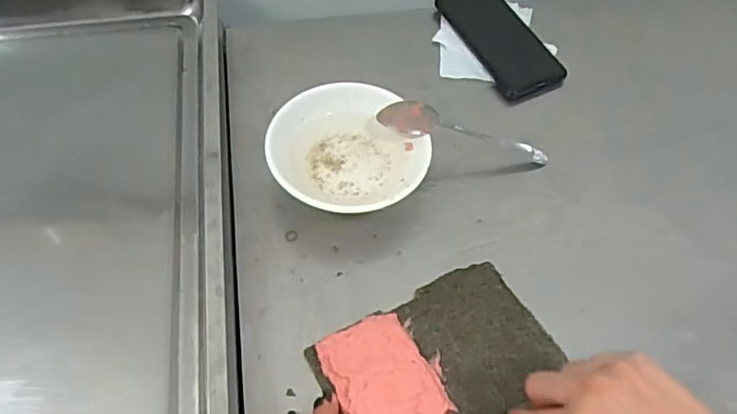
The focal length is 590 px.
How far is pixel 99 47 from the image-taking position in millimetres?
643

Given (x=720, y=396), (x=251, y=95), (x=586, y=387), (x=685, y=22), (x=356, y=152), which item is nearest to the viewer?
(x=586, y=387)

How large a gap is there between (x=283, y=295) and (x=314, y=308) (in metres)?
0.029

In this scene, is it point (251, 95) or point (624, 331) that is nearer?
point (624, 331)

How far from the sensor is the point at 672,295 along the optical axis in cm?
50.5

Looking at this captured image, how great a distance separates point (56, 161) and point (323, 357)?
0.335m

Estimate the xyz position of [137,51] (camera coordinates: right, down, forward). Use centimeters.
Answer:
(-25.1, -17.0, 64.0)

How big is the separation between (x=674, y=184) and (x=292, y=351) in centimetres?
40.6

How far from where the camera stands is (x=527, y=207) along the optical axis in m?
0.555

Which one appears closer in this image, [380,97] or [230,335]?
[230,335]

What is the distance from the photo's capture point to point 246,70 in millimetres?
640

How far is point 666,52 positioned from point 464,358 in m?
0.458

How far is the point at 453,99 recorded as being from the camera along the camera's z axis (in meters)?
0.618

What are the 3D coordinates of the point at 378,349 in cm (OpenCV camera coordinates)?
(0.8, 11.2, 46.2)

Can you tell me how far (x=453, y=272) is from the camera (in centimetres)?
51.5

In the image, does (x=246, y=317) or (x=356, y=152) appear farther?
(x=356, y=152)

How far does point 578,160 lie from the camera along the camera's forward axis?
0.585 m

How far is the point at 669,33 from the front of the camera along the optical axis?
2.282 ft

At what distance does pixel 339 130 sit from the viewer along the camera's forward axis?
0.569 m

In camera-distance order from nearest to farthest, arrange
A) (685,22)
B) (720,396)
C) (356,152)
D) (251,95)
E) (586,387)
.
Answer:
(586,387) → (720,396) → (356,152) → (251,95) → (685,22)

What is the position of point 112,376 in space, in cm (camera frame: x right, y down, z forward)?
(-19.9, 13.2, 45.8)

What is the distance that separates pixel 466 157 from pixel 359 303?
0.180m

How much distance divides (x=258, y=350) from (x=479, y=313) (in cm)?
18.3
